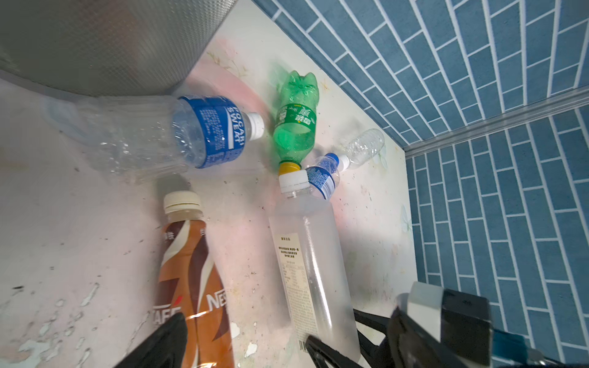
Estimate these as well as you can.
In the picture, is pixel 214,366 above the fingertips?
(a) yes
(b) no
b
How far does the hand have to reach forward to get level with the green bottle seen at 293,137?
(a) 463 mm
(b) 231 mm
b
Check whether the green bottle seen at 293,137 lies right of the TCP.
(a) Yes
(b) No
a
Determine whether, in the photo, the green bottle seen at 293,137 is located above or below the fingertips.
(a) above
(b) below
a
